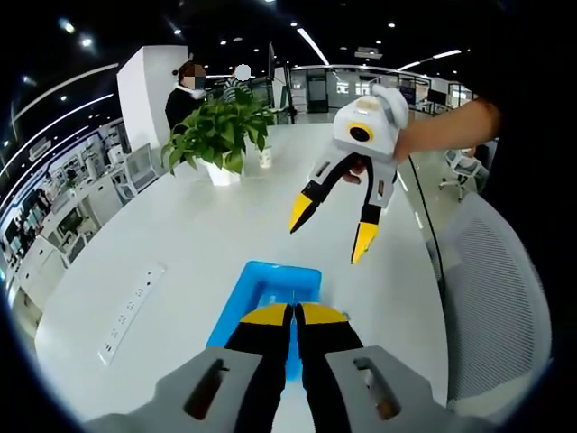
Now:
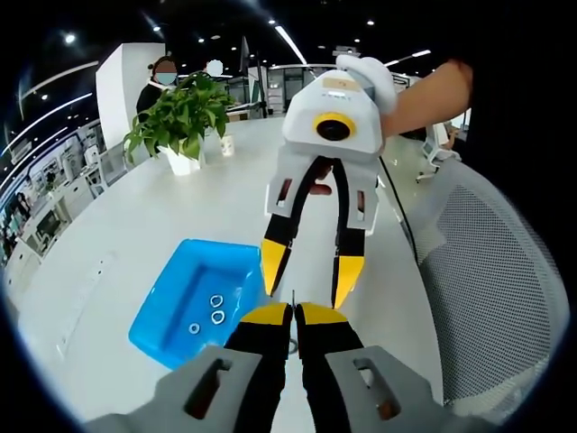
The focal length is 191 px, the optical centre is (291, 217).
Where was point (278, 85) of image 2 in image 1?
[300, 85]
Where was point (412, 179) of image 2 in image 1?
[435, 185]
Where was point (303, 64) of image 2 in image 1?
[325, 65]
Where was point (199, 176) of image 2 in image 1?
[240, 189]
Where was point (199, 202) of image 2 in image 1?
[247, 218]
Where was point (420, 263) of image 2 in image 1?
[439, 279]
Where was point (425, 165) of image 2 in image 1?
[448, 171]
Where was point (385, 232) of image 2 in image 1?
[413, 253]
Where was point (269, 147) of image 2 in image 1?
[304, 160]
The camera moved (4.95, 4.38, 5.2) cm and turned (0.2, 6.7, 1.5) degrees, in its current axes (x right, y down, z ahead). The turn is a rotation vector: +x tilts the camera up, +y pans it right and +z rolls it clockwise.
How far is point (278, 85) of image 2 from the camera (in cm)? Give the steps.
Same point in image 1: (300, 85)
Lens distortion: too large to triangulate
Depth by eye ≈ 490.2 cm
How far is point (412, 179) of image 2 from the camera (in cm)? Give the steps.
Same point in image 1: (435, 185)
Lens distortion: too large to triangulate
Depth by eye ≈ 216.9 cm
